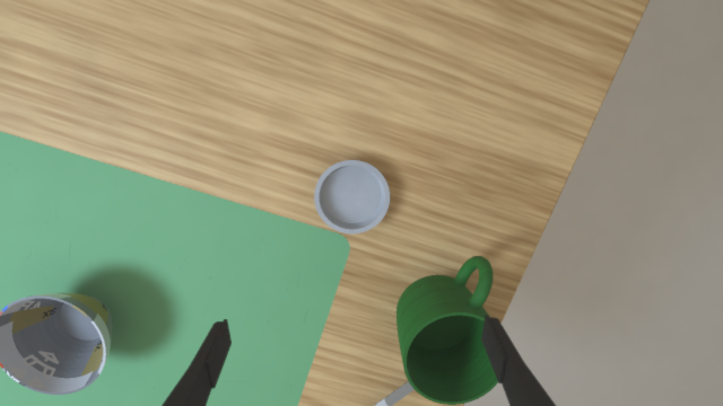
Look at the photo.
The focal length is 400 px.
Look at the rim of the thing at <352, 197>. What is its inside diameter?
5 centimetres
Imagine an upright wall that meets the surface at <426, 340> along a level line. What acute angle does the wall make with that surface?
90°
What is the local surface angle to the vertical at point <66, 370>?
25°
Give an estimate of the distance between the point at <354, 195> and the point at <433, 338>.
15 centimetres
